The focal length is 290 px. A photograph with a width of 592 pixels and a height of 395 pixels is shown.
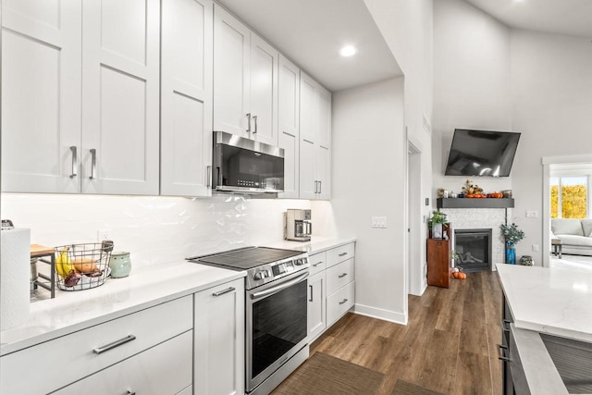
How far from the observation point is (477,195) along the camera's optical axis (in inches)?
222

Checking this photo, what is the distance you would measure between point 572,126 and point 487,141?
1.45 metres

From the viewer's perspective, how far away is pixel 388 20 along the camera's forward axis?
2680mm

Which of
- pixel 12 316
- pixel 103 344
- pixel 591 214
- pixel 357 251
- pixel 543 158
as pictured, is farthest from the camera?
pixel 591 214

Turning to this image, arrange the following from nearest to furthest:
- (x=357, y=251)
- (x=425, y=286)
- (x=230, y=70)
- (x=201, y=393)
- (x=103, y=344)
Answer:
(x=103, y=344), (x=201, y=393), (x=230, y=70), (x=357, y=251), (x=425, y=286)

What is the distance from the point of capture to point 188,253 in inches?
86.4

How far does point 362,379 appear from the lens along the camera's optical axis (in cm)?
220

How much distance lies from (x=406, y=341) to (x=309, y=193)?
1739 millimetres

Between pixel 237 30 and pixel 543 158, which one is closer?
pixel 237 30

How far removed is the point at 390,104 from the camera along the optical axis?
328 cm

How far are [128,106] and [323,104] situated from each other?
2397 mm

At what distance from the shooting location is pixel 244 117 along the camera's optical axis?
2270mm

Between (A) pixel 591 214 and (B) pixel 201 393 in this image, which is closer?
(B) pixel 201 393

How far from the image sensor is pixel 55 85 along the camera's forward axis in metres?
1.24

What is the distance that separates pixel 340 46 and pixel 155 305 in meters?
2.49

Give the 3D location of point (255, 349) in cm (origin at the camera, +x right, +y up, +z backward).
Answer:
(-26, -98, -188)

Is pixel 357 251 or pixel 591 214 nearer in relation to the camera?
pixel 357 251

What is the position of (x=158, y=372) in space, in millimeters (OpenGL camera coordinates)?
(-629, -800, -1336)

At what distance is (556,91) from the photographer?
17.9 ft

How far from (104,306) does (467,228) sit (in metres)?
6.13

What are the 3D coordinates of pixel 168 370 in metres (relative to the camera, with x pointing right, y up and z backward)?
(-0.60, -0.82, -1.38)

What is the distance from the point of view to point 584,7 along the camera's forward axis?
473cm

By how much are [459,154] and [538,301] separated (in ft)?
16.2
